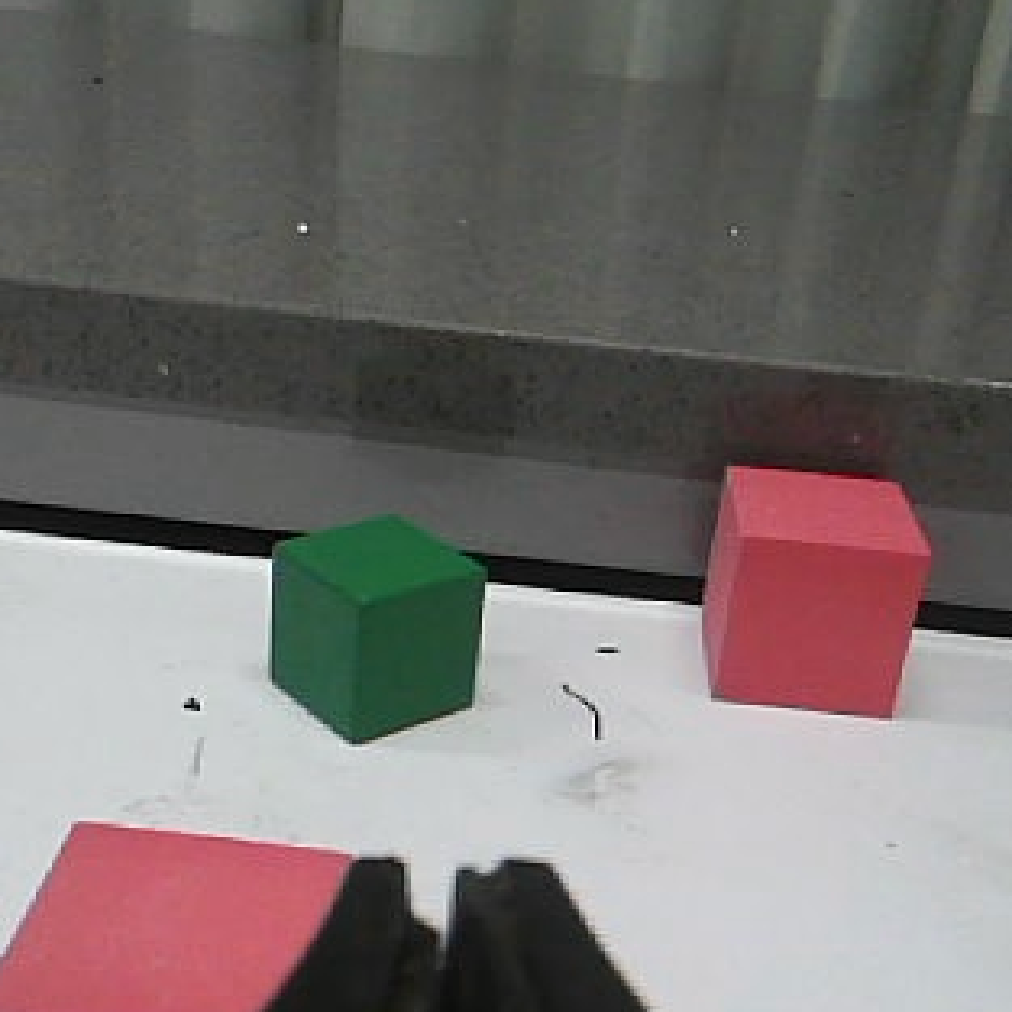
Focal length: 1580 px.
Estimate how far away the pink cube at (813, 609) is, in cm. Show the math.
Physical size ~ 7.9 cm
Edges: (803, 708), (828, 476)
Size in the image = sqrt((828 - 803)**2 + (708 - 476)**2) = 233 px
Depth = focal length * physical size / size in the image = 1580 * 7.9 / 233 = 53.6 cm
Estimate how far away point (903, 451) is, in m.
0.553
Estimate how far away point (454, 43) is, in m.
1.122
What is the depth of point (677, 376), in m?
0.547
